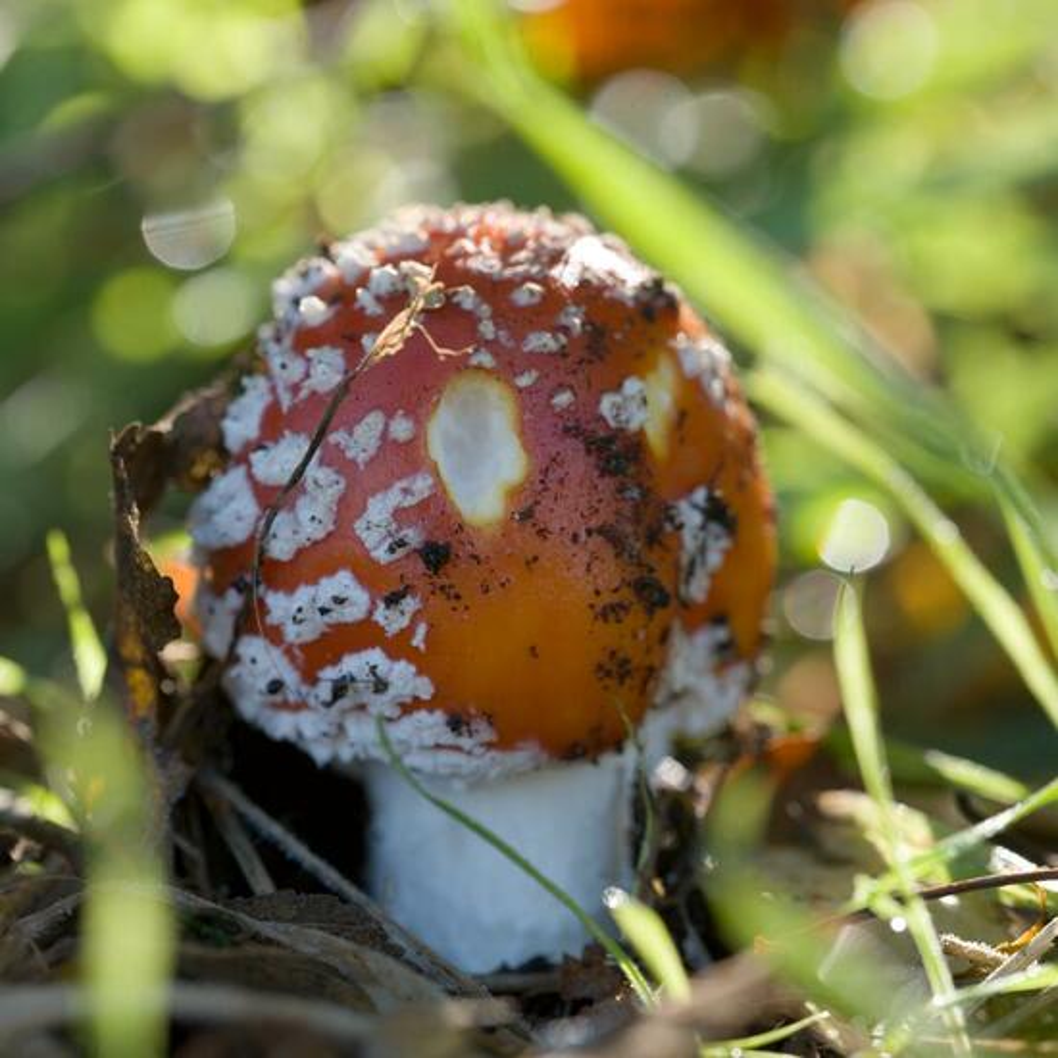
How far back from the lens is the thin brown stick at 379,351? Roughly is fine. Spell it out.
Two hundred thirteen millimetres.

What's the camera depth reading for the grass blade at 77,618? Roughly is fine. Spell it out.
Two hundred thirty-four millimetres.

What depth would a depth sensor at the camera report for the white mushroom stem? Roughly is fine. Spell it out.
Two hundred thirty-three millimetres.

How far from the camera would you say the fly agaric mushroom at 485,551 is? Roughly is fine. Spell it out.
Two hundred eleven millimetres.

